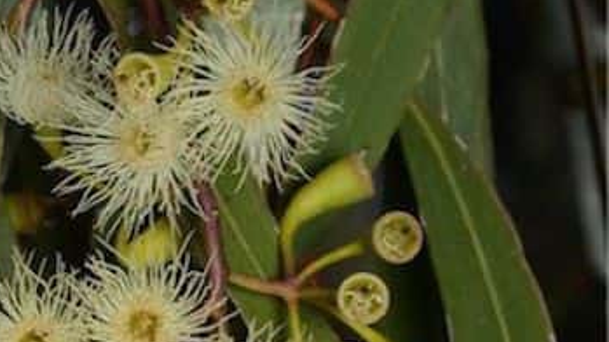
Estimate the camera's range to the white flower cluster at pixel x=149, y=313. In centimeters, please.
35.2 cm
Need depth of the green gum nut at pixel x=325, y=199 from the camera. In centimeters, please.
37.8 cm
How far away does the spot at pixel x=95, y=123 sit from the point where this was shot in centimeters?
36.0 cm
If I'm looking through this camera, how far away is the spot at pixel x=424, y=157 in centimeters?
41.5 cm
